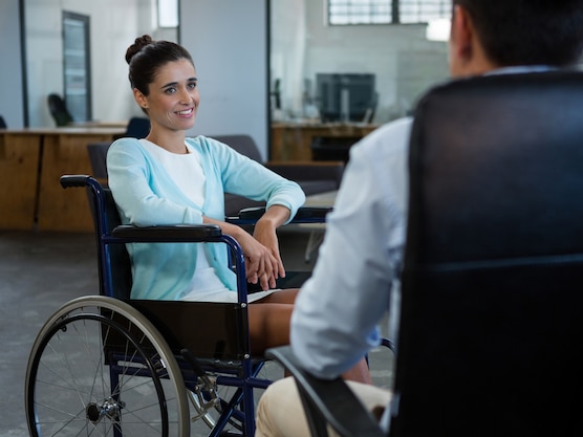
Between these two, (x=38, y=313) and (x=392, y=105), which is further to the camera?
(x=392, y=105)

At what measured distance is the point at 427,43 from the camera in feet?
24.7

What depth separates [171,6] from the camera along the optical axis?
8.44 m

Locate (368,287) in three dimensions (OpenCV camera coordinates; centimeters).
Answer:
(9, 8, 103)

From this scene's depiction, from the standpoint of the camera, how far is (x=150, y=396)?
3.04 m

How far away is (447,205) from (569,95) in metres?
0.18

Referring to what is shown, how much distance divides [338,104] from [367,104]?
0.26m

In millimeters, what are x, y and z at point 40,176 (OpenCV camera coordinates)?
(-2035, -340, 7167)

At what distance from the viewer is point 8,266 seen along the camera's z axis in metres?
5.53

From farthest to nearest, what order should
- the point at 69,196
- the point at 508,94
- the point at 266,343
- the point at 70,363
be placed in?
the point at 69,196 → the point at 70,363 → the point at 266,343 → the point at 508,94

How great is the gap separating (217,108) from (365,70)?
1.35m

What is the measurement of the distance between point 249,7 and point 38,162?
225cm

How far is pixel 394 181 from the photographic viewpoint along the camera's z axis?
972 mm

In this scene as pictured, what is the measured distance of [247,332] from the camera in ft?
6.15

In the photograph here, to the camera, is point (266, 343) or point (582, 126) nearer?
point (582, 126)

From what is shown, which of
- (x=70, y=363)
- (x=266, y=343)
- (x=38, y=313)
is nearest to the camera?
(x=266, y=343)

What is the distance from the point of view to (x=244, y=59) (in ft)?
25.5

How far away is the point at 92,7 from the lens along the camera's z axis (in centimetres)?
957

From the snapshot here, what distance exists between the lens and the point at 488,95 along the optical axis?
914 millimetres

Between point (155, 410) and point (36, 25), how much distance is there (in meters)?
7.35

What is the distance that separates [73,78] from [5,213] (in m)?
2.82

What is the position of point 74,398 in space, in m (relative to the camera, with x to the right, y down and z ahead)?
(-0.74, 0.61, 3.00)

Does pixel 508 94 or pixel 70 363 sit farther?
pixel 70 363
